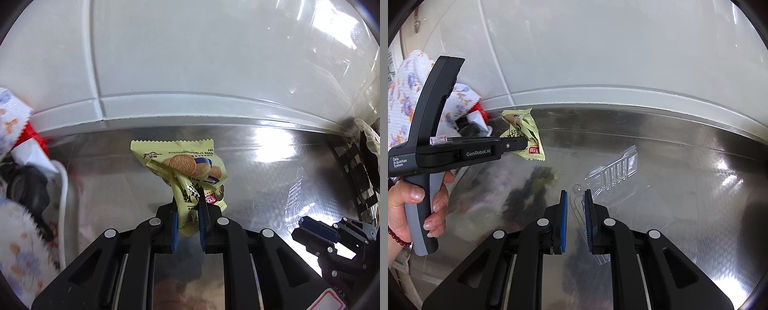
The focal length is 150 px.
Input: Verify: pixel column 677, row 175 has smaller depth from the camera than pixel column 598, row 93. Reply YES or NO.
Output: YES
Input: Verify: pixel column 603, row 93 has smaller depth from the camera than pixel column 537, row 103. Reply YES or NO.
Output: YES
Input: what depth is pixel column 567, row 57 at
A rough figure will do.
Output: It's 173 mm away.
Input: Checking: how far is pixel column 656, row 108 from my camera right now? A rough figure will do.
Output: Estimated at 189 mm.
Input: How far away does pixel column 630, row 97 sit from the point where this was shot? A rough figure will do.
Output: 192 mm.
